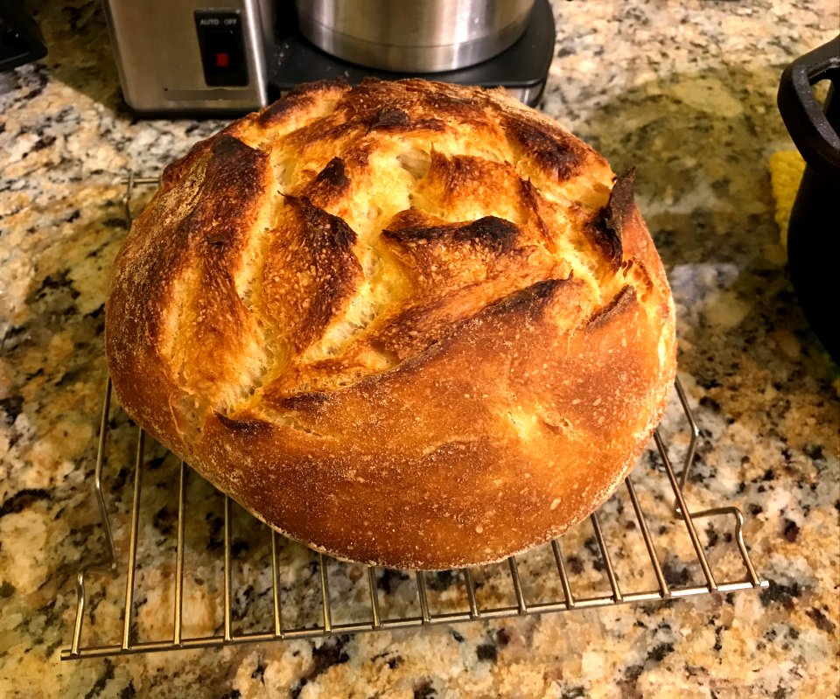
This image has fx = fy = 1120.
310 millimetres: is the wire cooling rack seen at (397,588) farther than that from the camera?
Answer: yes
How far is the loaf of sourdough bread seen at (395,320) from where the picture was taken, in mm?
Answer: Estimated at 414 millimetres.
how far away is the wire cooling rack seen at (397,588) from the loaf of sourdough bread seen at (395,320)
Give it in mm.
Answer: ~114 millimetres
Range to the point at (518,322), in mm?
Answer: Maybe 411 millimetres.
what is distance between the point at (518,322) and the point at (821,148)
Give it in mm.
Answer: Around 142 millimetres, point to point.
